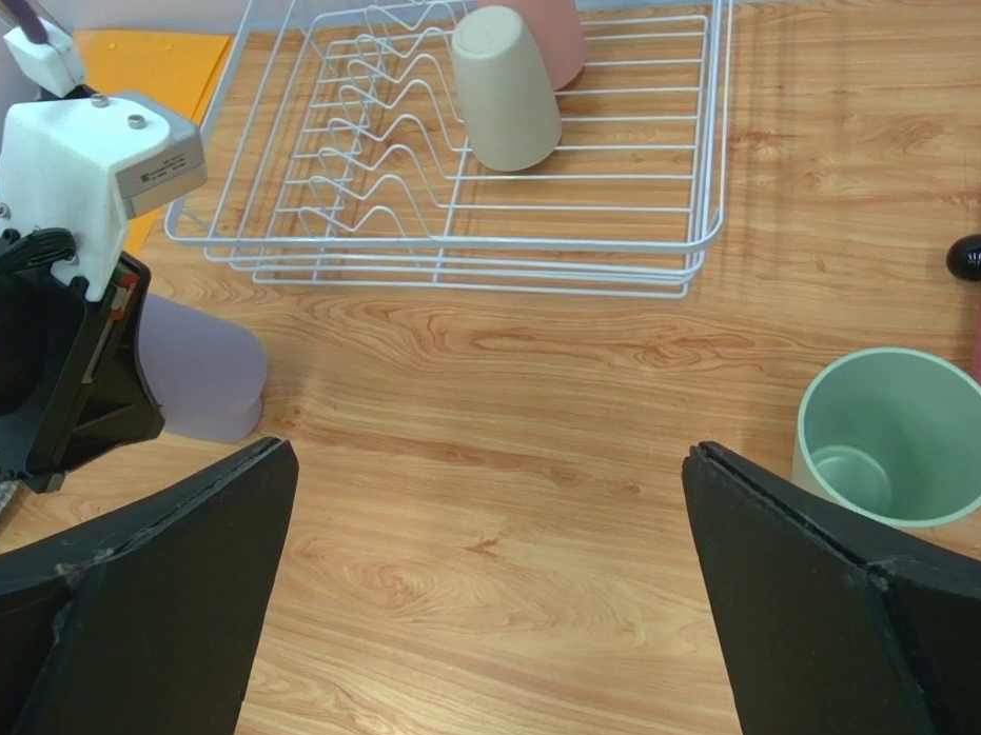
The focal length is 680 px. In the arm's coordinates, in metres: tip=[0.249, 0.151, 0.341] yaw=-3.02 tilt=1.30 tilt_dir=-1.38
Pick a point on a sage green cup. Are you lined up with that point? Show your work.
Sage green cup: at (900, 440)
Where the gripper would land if lowered vertically: (615, 598)
Offset right in the picture ≈ 0.176 m
Offset up in the picture ≈ 0.077 m
Picture right, in the arm's axes = (cos(yaw), sin(yaw)) = (cos(-3.02), sin(-3.02)) = (-0.993, -0.121)
Picture up, in the arm's axes = (-sin(yaw), cos(yaw)) = (0.121, -0.993)
Move = offset right × picture right + offset up × picture up = 0.176 × (-0.993, -0.121) + 0.077 × (0.121, -0.993) = (-0.165, -0.098) m
Target = tip + move = (0.249, 0.151) + (-0.165, -0.098) = (0.084, 0.053) m
Length of the move = √((-0.165)² + (-0.098)²) = 0.192 m
Lined up (within 0.02 m)? 0.192 ≥ 0.02, so no
